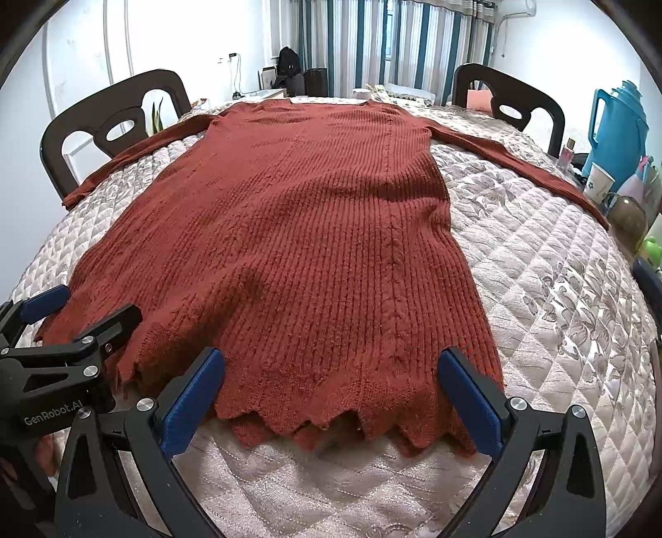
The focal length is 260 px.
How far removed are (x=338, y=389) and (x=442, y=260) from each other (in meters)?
0.101

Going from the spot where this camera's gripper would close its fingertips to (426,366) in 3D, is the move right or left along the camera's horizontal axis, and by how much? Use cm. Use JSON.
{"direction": "right", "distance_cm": 4.5}

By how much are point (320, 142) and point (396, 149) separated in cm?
9.1

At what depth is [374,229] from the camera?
16.1cm

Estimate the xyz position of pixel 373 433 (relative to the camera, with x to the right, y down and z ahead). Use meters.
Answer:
(0.018, 0.062, 0.086)

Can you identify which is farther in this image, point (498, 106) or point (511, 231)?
point (498, 106)

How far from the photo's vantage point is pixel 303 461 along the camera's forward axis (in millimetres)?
86

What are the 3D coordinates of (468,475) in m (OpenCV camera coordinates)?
(0.064, 0.090, 0.077)

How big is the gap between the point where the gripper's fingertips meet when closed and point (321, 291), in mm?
30

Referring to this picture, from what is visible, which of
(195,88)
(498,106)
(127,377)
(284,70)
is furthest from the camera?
(284,70)

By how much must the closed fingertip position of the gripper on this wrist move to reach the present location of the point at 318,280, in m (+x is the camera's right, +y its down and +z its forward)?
(-0.007, -0.035, 0.010)

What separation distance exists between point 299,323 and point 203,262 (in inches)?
3.05

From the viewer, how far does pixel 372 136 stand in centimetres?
29.2

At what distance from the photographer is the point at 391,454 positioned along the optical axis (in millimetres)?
88

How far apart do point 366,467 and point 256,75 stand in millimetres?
3526

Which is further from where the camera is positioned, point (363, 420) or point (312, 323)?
point (312, 323)

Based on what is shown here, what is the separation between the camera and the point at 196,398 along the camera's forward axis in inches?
3.13

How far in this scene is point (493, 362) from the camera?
0.338ft

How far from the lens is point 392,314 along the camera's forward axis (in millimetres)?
125

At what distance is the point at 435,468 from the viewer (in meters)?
0.082

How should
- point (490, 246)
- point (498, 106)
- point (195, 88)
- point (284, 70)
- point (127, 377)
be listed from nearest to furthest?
1. point (127, 377)
2. point (490, 246)
3. point (498, 106)
4. point (195, 88)
5. point (284, 70)

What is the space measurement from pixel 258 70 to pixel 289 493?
359.3cm

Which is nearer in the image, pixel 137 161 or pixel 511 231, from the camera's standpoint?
pixel 511 231

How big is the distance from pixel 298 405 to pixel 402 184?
17.8 centimetres

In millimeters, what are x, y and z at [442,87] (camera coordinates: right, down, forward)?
(1903, -3160, 3036)

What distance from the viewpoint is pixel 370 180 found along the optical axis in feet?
0.660

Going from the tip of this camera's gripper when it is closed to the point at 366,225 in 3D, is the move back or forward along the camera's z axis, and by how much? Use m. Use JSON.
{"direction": "forward", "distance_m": 0.038}
